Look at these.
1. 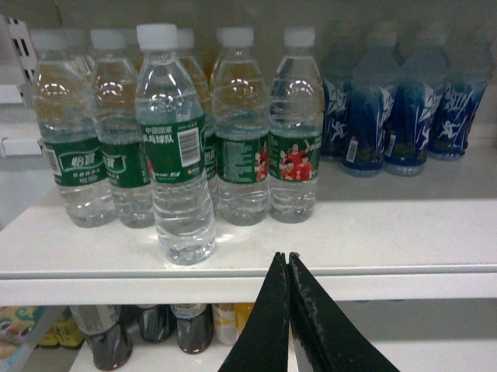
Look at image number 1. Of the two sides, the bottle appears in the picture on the left.
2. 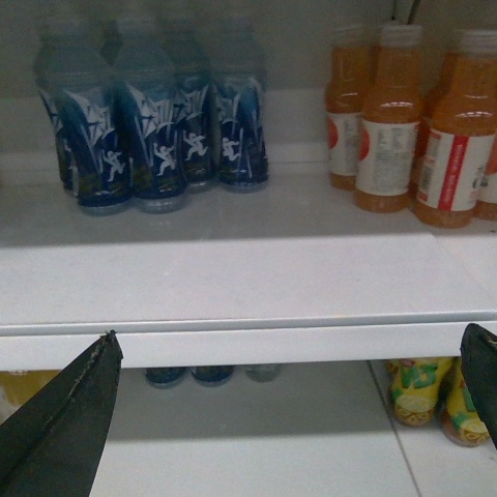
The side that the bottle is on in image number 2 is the right.
